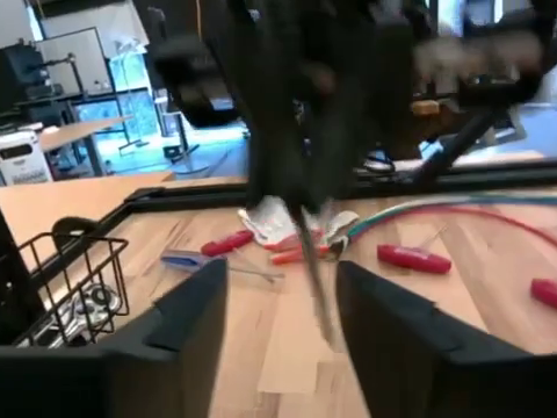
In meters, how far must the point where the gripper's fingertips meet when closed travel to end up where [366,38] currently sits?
0.11

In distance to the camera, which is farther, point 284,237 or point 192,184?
point 192,184

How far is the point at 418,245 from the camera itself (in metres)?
0.47

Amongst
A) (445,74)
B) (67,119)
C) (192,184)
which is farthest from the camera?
(67,119)

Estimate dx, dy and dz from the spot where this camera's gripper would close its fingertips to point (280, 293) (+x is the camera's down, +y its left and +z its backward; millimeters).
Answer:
(71, 0, -299)

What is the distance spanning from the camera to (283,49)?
0.562 feet

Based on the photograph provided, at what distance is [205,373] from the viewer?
0.07 meters

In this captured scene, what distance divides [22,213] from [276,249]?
2.338ft

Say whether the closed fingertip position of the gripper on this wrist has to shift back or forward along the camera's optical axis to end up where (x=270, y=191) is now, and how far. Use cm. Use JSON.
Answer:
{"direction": "forward", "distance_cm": 4.1}

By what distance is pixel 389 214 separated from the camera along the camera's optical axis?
1.785ft

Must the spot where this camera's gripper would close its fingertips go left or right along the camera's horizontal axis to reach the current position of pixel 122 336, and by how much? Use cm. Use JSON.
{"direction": "left", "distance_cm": 2.8}

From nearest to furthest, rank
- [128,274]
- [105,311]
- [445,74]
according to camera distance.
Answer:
[445,74], [105,311], [128,274]

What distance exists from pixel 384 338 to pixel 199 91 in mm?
170

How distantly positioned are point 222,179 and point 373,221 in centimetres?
41.2

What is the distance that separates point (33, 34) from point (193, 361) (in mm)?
5225

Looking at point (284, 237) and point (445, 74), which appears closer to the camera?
point (445, 74)

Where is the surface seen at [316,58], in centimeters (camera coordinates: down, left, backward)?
(-6.9, -1.7, -17.5)

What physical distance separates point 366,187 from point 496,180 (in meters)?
0.19

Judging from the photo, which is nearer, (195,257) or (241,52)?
(241,52)

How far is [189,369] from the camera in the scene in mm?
62

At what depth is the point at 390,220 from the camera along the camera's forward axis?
543mm

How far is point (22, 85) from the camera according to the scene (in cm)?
365.0

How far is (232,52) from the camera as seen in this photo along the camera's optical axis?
0.17m

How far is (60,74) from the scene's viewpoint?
3913mm

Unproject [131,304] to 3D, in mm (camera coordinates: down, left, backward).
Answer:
(111, 171, -423)

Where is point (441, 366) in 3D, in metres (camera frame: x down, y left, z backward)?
(0.024, -0.025, -0.060)

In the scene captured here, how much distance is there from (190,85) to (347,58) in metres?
0.09
